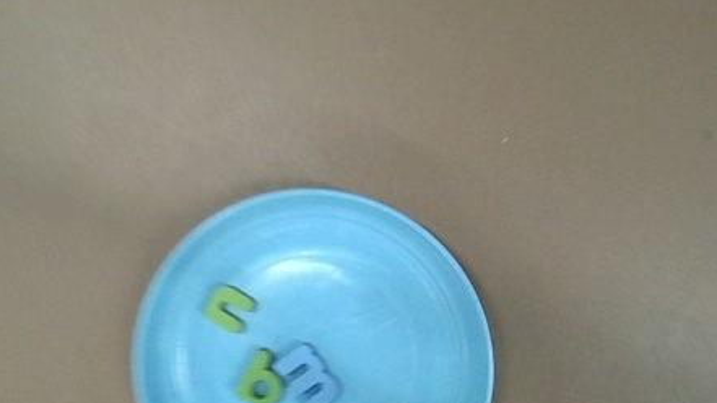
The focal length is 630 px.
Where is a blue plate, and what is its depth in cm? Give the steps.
Location: (314, 355)
Endpoints: (132, 365), (491, 365)
Size in the image = 491 − 132 = 359 px
Real size ≈ 20.0 cm
Distance from the camera = focal length × real size ÷ size in the image = 630 × 20.0 ÷ 359 = 35.1 cm
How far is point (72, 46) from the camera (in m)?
0.375
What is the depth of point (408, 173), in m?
0.363
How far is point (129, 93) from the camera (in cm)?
37.4
